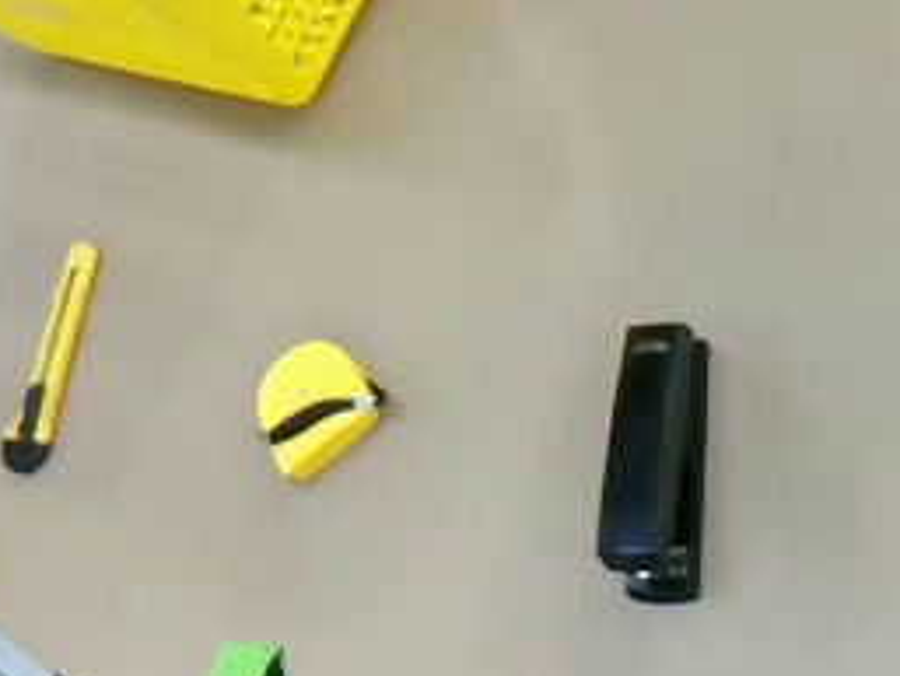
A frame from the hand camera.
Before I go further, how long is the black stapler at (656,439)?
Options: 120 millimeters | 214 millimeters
120 millimeters
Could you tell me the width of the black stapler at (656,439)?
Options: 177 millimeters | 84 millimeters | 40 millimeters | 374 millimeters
40 millimeters
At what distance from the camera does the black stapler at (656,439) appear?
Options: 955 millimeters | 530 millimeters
530 millimeters
